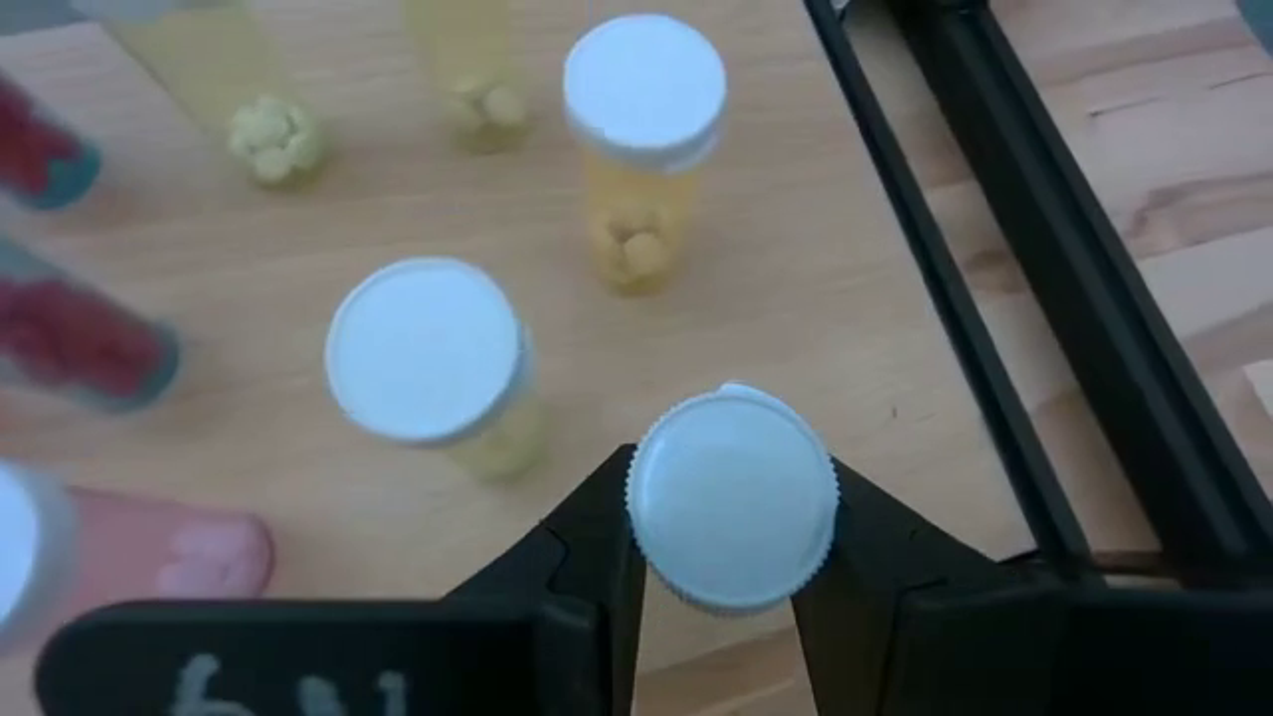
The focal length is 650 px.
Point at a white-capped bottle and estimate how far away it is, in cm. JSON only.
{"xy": [730, 500], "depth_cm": 8.2}
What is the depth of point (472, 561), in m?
0.14
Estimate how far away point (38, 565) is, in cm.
7.9
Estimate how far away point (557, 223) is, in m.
0.17
